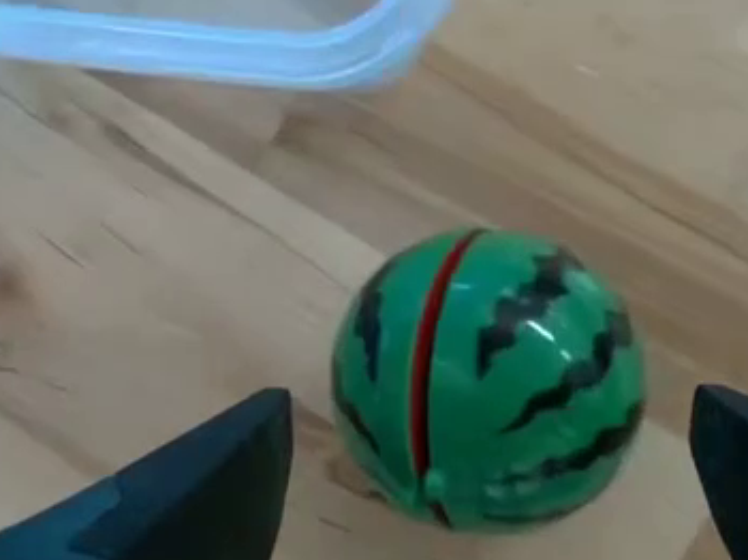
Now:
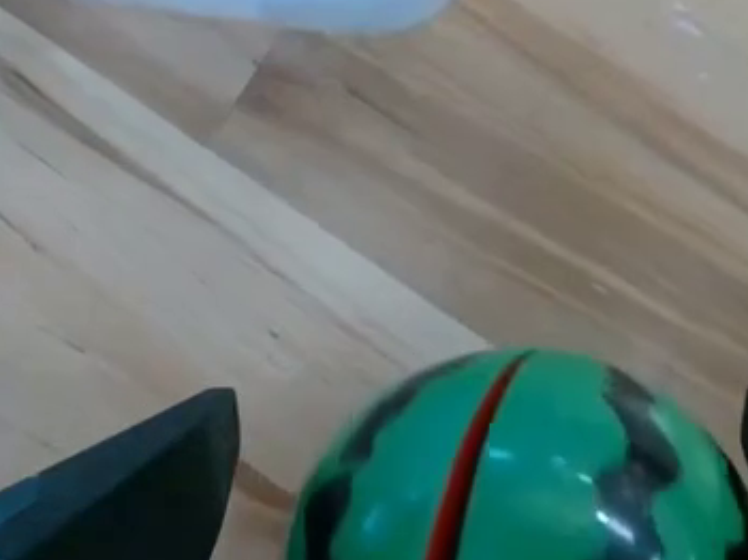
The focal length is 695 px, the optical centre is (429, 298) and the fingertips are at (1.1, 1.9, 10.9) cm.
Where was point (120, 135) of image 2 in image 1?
[192, 169]
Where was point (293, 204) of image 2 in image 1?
[316, 210]
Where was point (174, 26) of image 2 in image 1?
[224, 92]
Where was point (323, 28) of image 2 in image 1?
[330, 87]
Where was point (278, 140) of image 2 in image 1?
[303, 166]
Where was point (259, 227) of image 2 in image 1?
[293, 228]
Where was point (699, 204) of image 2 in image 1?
[604, 196]
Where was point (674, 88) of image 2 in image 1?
[580, 115]
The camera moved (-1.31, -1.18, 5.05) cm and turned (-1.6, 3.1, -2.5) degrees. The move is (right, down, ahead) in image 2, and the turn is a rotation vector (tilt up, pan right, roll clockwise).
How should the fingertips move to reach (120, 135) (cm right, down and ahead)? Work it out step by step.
In image 1: (192, 169)
Lens distortion: small
With the camera's turn undone = (192, 169) rotated by (1.6, -3.1, 2.5) degrees = (154, 135)
Disparity in x = 154 - 120 = 34 px
Pixels from centre = 154 - 429 = -275 px
Depth = (focal length * move right - pixels from centre * move ahead) / disparity = (695 * (-1.31) - (-275) * 5.05) / 34 = (-910.45 - (-1388.75)) / 34 = 478.3 / 34 = 14.1 cm
Right of the camera = (x - centre x) * depth / focal length = (120 - 429) * 14.1 / 695 = -6.3 cm
Down from the camera = (y - centre y) * depth / focal length = (135 - 298) * 14.1 / 695 = -3.3 cm
Offset = (right, down, depth) - fingertips = (-6.3, -3.3, 14.1) - (1.1, 1.9, 10.9) = (-7.4, -5.2, 3.2) cm
Between the fingers? no
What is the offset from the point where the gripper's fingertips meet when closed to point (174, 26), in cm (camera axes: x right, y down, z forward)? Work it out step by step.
In image 1: (224, 92)
Lens distortion: small
With the camera's turn undone = (224, 92) rotated by (1.6, -3.1, 2.5) degrees = (190, 57)
Disparity in y = 57 - 26 = 31 px
Pixels from centre = 57 - 298 = -241 px
Depth = (focal length * move down - pixels from centre * move ahead) / disparity = (695 * (-1.18) - (-241) * 5.05) / 31 = (-820.1 - (-1217.05)) / 31 = 396.95 / 31 = 12.8 cm
Right of the camera = (x - centre x) * depth / focal length = (174 - 429) * 12.8 / 695 = -4.7 cm
Down from the camera = (y - centre y) * depth / focal length = (26 - 298) * 12.8 / 695 = -5.0 cm
Offset = (right, down, depth) - fingertips = (-4.7, -5.0, 12.8) - (1.1, 1.9, 10.9) = (-5.8, -6.9, 1.9) cm
Between the fingers? no
